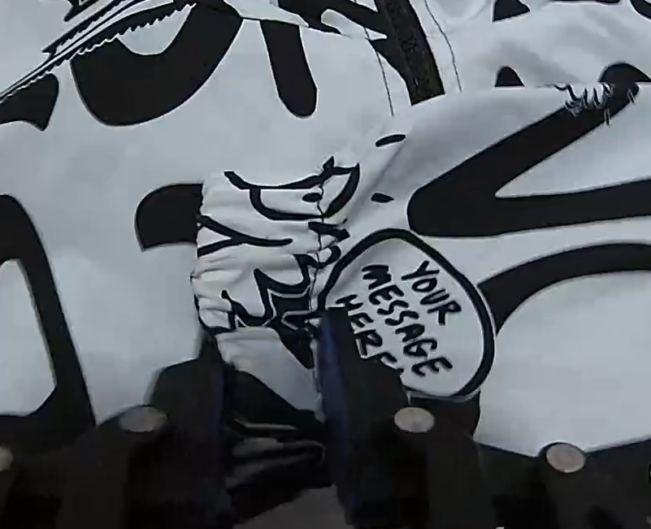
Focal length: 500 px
Checking: how far is the surface at column 474, row 141 from my camera right now?
around 144 mm
What distance is the surface at column 193, row 291 from the camera at?
around 129 mm
In this picture, how far from the camera is the surface at column 566, row 310?
around 139 mm
What's the 3D distance the surface at column 106, row 436 to the surface at column 142, row 278?
around 59 mm
Camera-wise, the surface at column 110, row 7 or the surface at column 106, row 436, which is closer?
the surface at column 106, row 436
